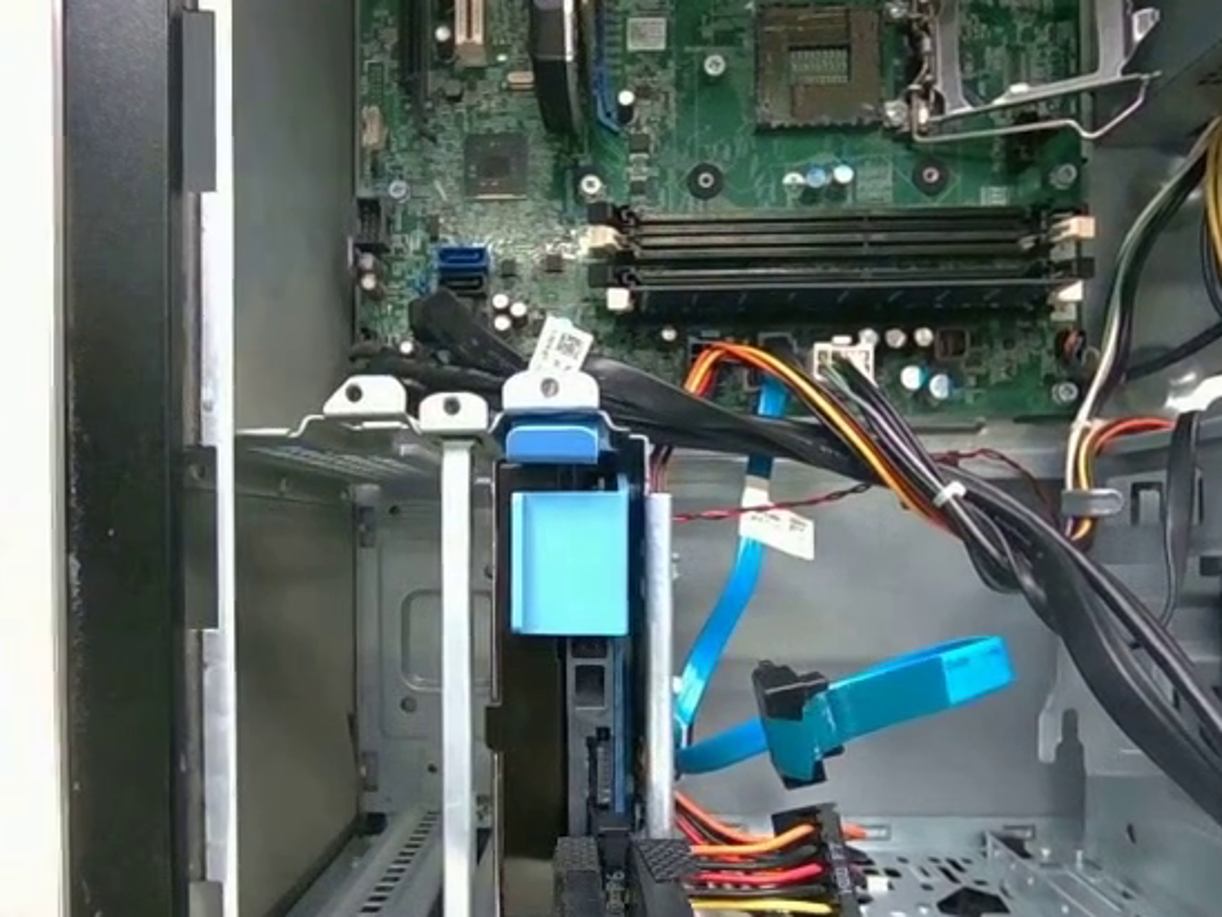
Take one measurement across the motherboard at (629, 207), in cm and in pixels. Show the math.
True size: about 23.8 cm
Edges: (360, 207), (1082, 207)
Apparent size = 1082 - 360 = 722 px
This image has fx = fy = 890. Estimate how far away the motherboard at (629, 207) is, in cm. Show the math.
Distance from the camera = focal length * true size / apparent size = 890 * 23.8 / 722 = 29.3 cm
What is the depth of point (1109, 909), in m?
0.260
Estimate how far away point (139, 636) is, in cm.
14.9
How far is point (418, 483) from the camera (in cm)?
30.7
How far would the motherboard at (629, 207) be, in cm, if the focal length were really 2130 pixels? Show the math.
Distance from the camera = focal length * true size / apparent size = 2130 * 23.8 / 722 = 70.2 cm
